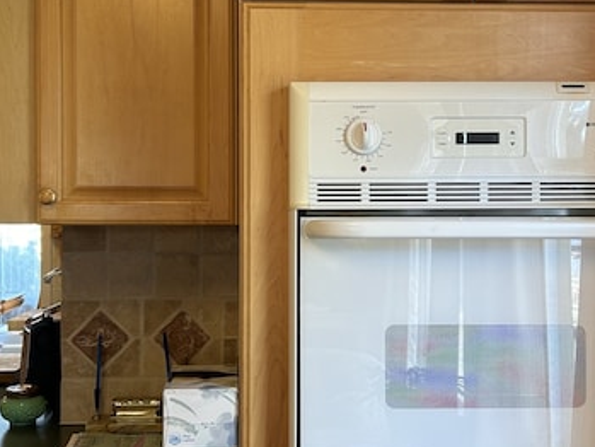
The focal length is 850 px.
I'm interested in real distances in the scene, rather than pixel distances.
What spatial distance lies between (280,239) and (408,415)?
0.37m

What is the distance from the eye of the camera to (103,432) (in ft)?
6.36

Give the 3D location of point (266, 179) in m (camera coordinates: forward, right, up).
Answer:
(1.48, -0.05, 0.08)

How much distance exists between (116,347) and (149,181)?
58 centimetres

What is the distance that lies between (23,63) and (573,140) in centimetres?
107

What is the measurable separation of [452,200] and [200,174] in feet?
1.78

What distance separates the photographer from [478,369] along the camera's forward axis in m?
1.45

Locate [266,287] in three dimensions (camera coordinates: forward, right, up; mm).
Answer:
(1481, -54, -111)

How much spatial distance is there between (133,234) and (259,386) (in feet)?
2.49

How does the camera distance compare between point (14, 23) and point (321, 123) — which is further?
point (14, 23)

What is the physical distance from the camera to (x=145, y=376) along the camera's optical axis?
2.13 meters

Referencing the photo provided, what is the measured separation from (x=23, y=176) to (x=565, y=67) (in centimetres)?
106

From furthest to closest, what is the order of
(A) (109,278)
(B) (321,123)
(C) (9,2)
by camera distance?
1. (A) (109,278)
2. (C) (9,2)
3. (B) (321,123)

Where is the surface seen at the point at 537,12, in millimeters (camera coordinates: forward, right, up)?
(1515, 423, 371)

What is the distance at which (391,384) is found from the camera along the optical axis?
4.74 ft

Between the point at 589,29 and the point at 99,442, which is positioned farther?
the point at 99,442

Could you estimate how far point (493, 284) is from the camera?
1453mm

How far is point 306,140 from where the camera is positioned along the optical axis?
1430 mm

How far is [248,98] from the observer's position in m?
1.47

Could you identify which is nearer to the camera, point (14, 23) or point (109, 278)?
point (14, 23)

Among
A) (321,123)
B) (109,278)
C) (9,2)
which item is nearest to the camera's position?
(321,123)

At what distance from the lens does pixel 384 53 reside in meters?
1.50

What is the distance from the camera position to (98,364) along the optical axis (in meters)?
2.04
